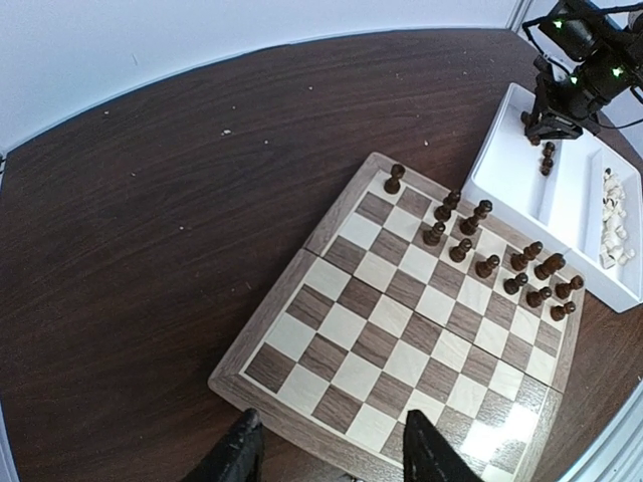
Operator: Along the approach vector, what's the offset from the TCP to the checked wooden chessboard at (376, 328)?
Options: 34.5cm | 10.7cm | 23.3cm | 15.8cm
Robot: 15.8cm
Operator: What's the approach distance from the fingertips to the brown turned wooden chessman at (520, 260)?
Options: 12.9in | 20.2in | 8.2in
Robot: 8.2in
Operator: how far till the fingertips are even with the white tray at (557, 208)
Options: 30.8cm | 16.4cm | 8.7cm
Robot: 30.8cm
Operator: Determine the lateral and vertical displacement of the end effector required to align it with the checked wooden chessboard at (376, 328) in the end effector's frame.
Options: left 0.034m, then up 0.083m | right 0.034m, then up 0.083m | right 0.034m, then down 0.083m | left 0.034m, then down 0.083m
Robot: right 0.034m, then down 0.083m
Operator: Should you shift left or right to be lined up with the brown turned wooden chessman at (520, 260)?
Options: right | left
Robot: right
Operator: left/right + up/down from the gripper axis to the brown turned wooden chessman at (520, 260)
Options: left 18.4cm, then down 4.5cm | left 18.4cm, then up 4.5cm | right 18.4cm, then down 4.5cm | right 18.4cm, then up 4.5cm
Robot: right 18.4cm, then down 4.5cm
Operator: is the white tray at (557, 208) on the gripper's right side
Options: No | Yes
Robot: Yes
